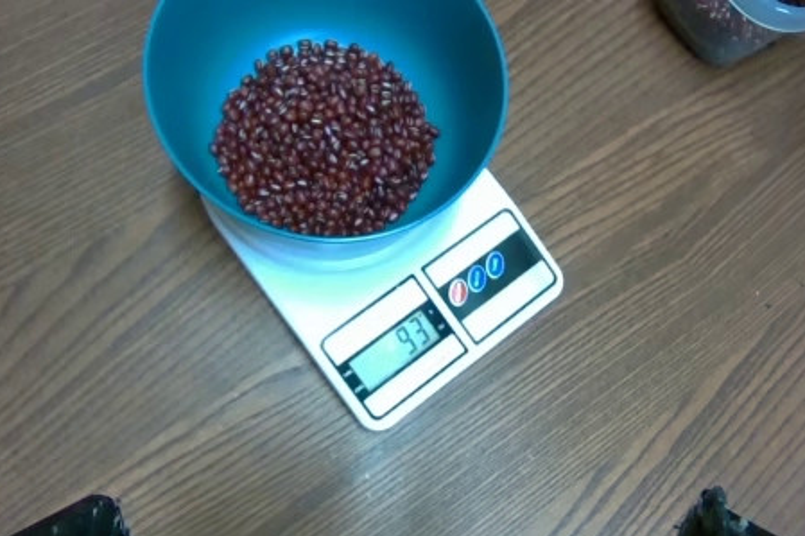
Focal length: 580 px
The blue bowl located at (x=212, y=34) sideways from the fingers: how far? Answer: 4.0 in left.
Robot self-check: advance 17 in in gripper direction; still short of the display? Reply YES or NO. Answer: NO.
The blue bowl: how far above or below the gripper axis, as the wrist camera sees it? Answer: 2.9 in up.
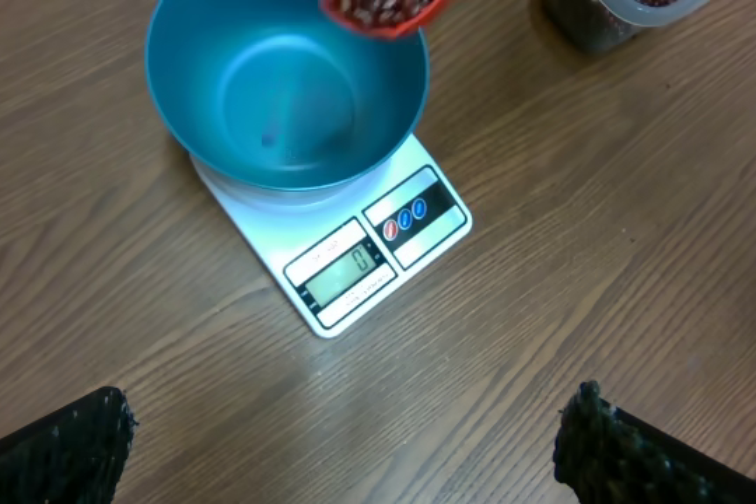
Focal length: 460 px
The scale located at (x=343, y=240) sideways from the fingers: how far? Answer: 0.3 in left.
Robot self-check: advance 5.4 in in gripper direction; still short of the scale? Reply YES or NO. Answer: YES.
